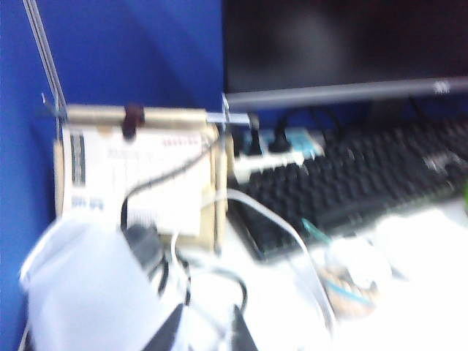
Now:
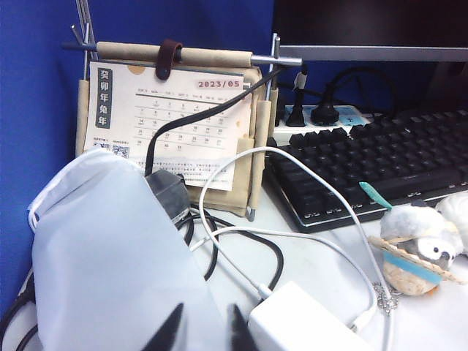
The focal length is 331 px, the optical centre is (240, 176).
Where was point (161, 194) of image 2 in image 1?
[137, 249]
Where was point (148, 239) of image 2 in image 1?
[128, 297]
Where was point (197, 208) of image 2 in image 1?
[169, 250]
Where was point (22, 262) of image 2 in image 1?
[19, 320]
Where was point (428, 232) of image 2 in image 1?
[358, 264]
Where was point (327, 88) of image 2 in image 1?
[280, 123]
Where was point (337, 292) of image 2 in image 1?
[292, 317]
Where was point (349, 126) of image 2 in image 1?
[302, 156]
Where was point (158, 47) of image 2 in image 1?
[124, 114]
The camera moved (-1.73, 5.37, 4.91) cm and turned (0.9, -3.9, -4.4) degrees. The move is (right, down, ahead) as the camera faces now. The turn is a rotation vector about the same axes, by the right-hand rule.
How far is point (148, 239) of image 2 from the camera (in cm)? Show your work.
Same point in image 1: (128, 297)
Lens distortion: small
With the camera's turn undone = (128, 297) rotated by (-0.9, 3.9, 4.4) degrees = (143, 292)
Disparity in y = 292 − 239 = 53 px
Pixels from centre = 292 − 176 = 116 px
Depth = (focal length × move down − pixels from centre × move ahead) ÷ disparity = (331 × 5.37 − 116 × 4.91) ÷ 53 = (1777.47 − 569.56) ÷ 53 = 1207.91 ÷ 53 = 22.8 cm
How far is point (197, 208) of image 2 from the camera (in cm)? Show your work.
Same point in image 1: (169, 250)
Lens distortion: small
With the camera's turn undone = (169, 250) rotated by (-0.9, 3.9, 4.4) degrees = (186, 250)
Disparity in y = 250 − 208 = 42 px
Pixels from centre = 250 − 176 = 74 px
Depth = (focal length × move down − pixels from centre × move ahead) ÷ disparity = (331 × 5.37 − 74 × 4.91) ÷ 42 = (1777.47 − 363.34) ÷ 42 = 1414.13 ÷ 42 = 33.7 cm
